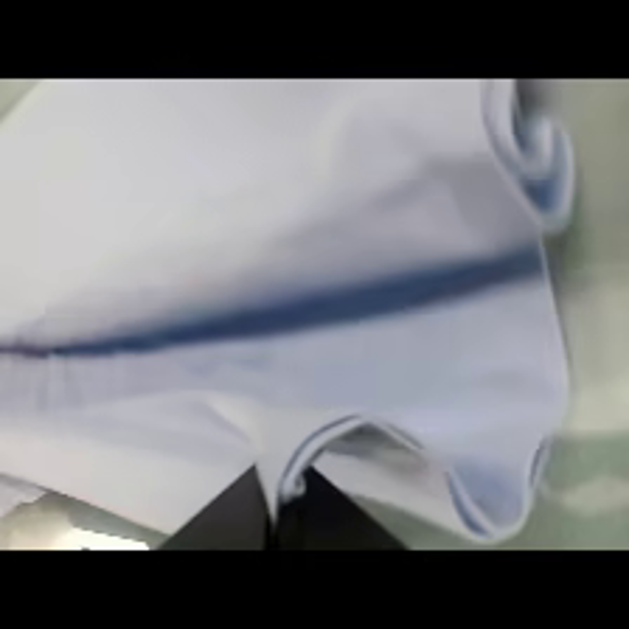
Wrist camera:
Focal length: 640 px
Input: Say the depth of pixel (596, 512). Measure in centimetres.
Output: 19.8 centimetres, roughly.
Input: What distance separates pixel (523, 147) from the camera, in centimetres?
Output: The depth is 18.3 centimetres.
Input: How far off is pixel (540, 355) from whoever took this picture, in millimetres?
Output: I'd say 199 millimetres.
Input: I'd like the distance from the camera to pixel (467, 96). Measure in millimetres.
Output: Close to 189 millimetres.
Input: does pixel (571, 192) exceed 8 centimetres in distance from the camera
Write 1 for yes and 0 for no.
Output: 1
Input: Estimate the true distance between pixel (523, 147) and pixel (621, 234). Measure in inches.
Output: approx 1.4 inches
